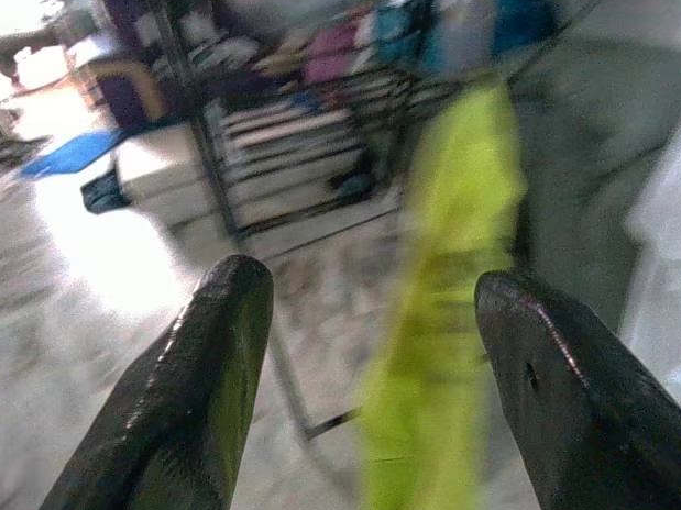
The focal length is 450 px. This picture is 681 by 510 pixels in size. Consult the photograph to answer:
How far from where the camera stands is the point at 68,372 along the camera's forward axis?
103.9cm

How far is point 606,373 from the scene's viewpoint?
0.06 m

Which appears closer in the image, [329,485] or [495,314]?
[495,314]

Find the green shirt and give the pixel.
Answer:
(442, 323)

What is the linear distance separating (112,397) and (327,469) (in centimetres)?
85.4

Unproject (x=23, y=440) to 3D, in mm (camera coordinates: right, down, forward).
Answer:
(-658, 385, 923)

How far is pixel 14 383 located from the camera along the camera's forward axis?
3.381ft

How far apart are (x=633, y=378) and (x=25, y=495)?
1111 millimetres

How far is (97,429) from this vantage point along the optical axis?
0.06 metres

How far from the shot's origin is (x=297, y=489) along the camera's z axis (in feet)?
2.65

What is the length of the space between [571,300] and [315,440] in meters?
0.86

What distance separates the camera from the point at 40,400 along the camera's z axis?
986 mm

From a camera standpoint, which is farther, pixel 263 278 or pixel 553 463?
pixel 263 278

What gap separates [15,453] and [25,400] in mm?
123

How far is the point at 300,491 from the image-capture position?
0.80 meters

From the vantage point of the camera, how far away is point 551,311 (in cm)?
7.1

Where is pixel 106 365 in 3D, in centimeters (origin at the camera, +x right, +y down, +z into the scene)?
(-55.0, 25.9, 104.0)

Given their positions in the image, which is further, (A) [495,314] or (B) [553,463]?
(A) [495,314]
